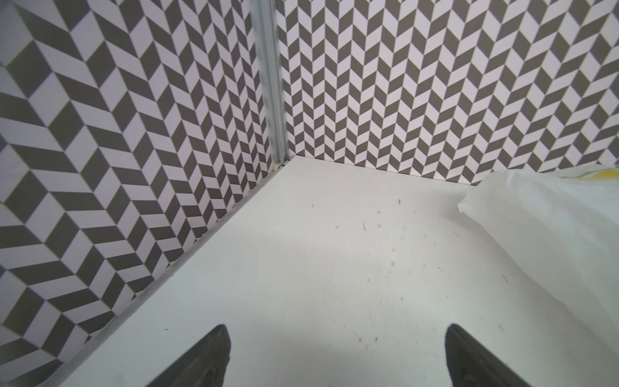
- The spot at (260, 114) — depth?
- about 49.4 centimeters
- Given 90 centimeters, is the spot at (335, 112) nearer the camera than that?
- yes
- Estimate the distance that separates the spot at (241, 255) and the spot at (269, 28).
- about 39.4 centimeters
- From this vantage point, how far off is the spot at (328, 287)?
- about 24.4 centimeters
